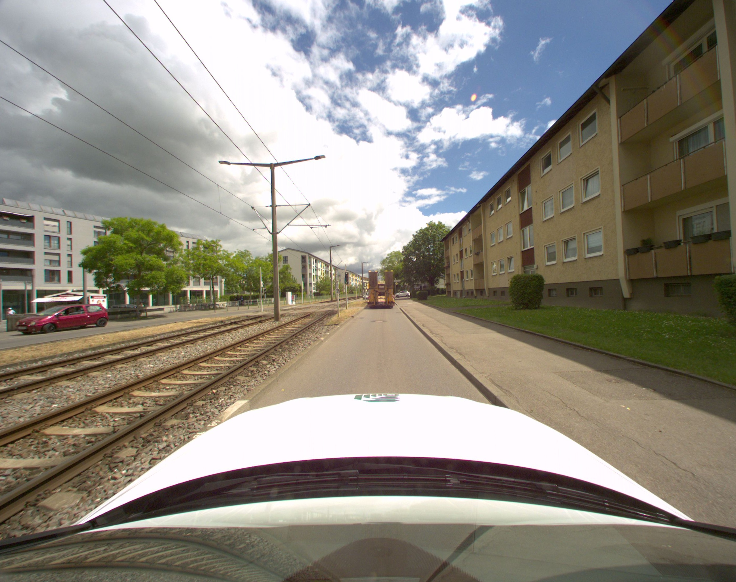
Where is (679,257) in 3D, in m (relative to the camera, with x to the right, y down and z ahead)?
(10.20, -1.05, 9.17)

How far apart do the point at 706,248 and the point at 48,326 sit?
27.9 m

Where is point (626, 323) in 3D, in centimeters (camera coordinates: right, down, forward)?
(718, 95, 782)

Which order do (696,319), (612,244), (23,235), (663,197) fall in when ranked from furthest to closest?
(23,235)
(612,244)
(663,197)
(696,319)

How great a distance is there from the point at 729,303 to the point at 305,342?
390 inches

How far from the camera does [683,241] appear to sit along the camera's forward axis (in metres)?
9.02

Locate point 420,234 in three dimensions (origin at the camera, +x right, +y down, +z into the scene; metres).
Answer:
(9.16, -10.27, 52.77)

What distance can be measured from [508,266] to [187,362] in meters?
22.7

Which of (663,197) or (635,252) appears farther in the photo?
(635,252)

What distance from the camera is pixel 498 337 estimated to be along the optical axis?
25.7ft

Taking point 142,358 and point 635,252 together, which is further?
point 635,252

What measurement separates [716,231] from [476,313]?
8379 millimetres

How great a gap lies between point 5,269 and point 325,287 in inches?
2198

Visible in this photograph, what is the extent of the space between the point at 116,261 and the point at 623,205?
28.6 metres

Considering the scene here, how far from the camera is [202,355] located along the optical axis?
714 cm

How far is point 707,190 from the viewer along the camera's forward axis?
9.28 m

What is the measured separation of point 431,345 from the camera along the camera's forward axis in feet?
25.6

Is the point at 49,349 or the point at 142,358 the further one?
the point at 49,349

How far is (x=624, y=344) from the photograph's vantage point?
5.84m

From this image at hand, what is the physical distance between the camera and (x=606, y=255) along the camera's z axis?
40.8 ft

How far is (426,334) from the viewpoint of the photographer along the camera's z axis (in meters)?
9.42

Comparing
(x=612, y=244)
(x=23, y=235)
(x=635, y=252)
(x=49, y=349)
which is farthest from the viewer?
(x=23, y=235)

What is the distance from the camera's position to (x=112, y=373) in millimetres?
6384
